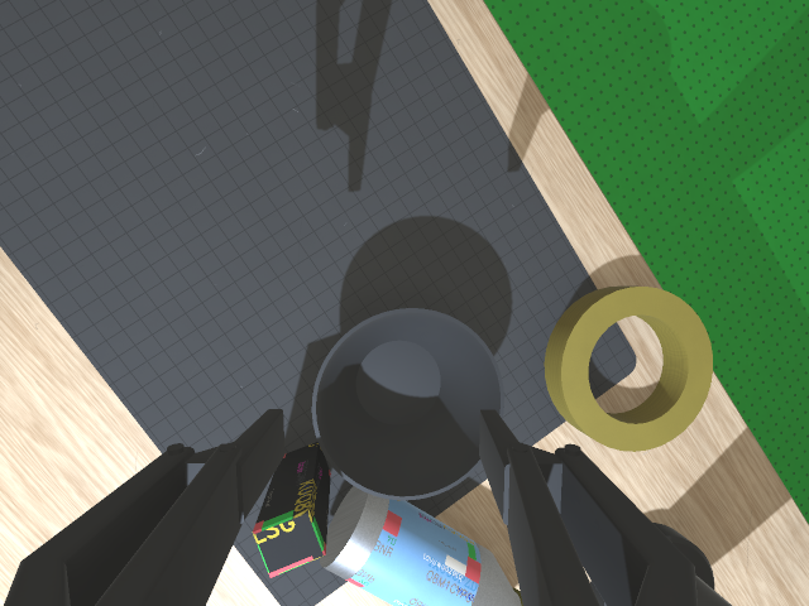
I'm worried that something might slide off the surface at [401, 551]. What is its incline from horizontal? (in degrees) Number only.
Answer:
26
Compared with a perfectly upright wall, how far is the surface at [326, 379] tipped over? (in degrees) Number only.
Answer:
18
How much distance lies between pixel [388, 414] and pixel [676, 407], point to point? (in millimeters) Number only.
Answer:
203
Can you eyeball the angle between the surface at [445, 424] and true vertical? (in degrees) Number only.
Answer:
29
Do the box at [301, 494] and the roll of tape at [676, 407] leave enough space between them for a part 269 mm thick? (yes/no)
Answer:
no
